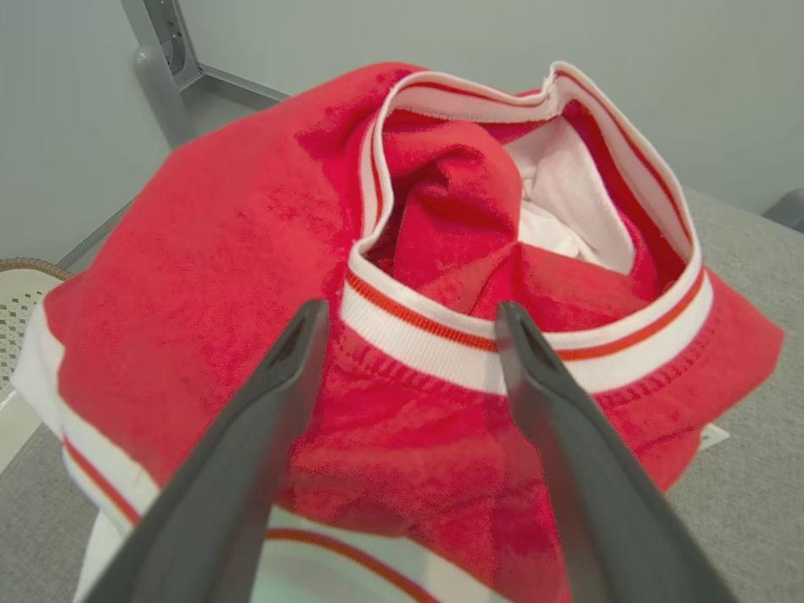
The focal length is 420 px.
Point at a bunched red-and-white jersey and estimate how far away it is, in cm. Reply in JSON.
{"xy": [214, 281], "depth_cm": 11.7}
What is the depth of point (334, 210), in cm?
12.3
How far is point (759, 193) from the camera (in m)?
0.507
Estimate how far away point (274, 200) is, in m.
0.124
